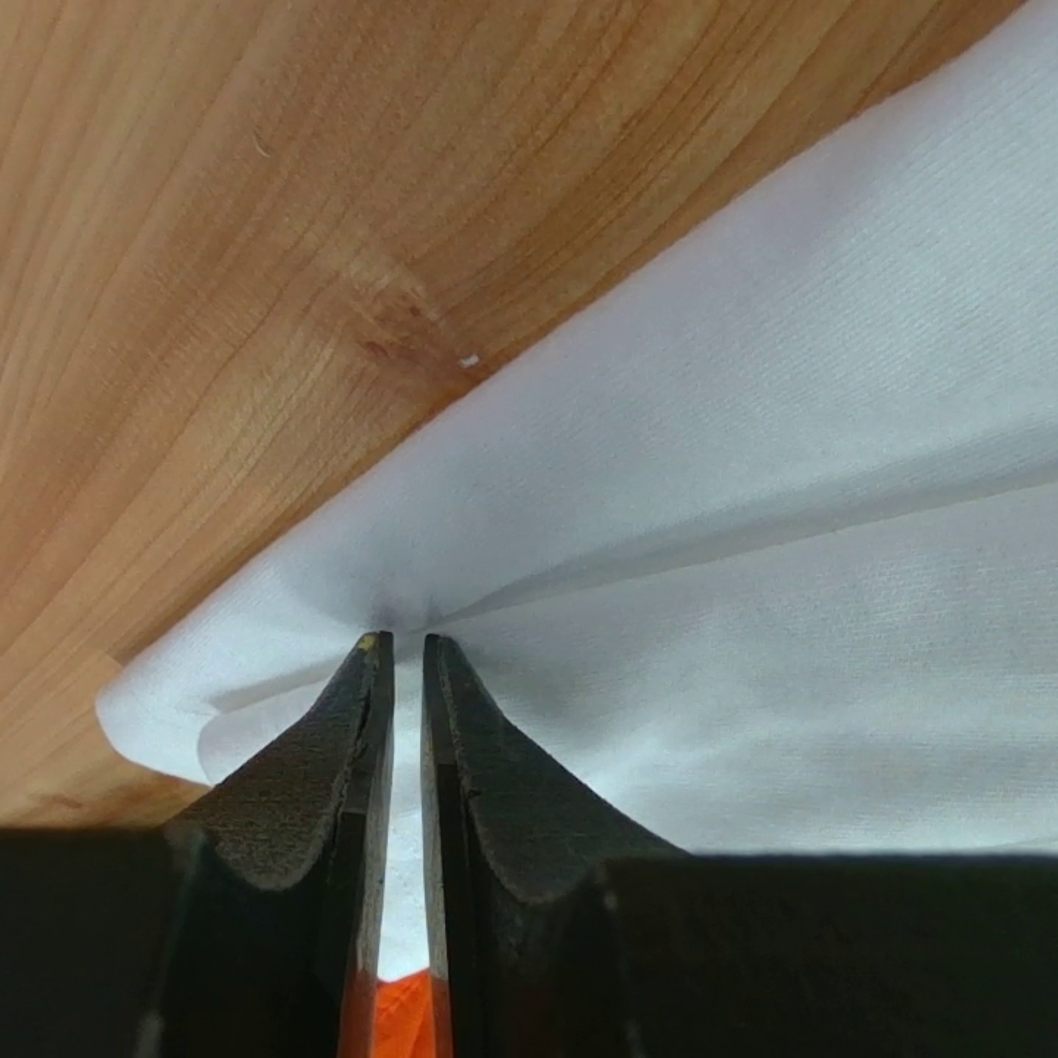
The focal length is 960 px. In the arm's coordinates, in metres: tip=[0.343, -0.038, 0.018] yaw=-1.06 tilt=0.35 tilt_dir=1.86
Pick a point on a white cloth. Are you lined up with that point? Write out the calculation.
White cloth: pixel (860, 541)
Going straight down, the gripper lands at: (425, 622)
Offset right in the picture ≈ 0.053 m
Offset up in the picture ≈ 0.045 m
Picture right, in the arm's axes = (cos(yaw), sin(yaw)) = (cos(-1.06), sin(-1.06)) = (0.489, -0.872)
Picture up, in the arm's axes = (-sin(yaw), cos(yaw)) = (0.872, 0.489)
Move = offset right * picture right + offset up * picture up = 0.053 * (0.489, -0.872) + 0.045 * (0.872, 0.489) = (0.065, -0.024) m
Target = tip + move = (0.343, -0.038) + (0.065, -0.024) = (0.408, -0.062) m
Length of the move = sqrt(0.065^2 + (-0.024)^2) = 0.069 m
Lined up (within 0.02 m)? 0.069 >= 0.02, so no
